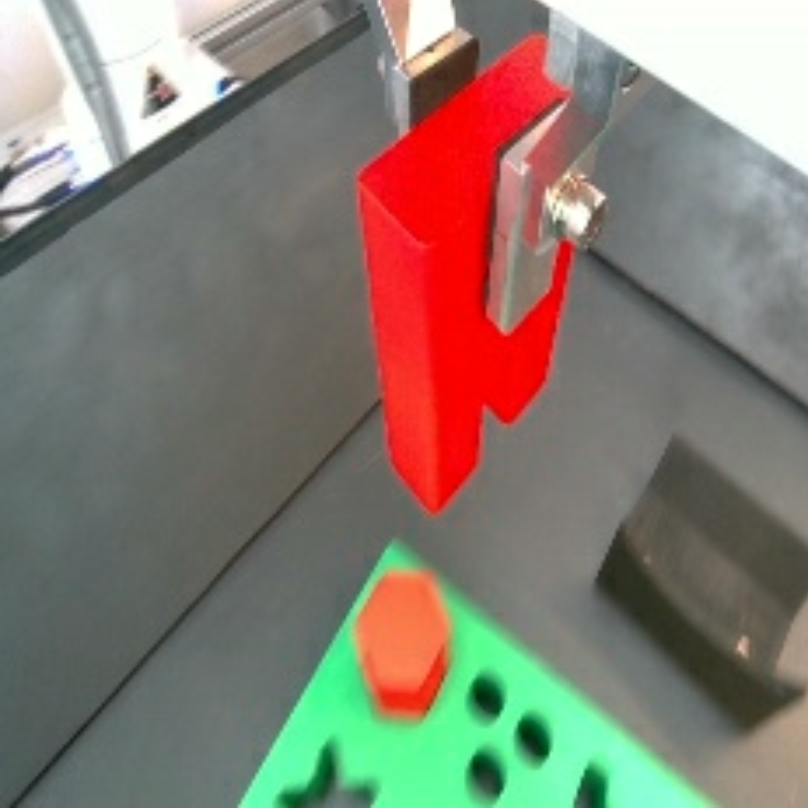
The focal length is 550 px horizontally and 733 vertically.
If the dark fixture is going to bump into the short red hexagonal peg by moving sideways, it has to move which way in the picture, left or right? left
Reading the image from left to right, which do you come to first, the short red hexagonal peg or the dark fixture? the short red hexagonal peg
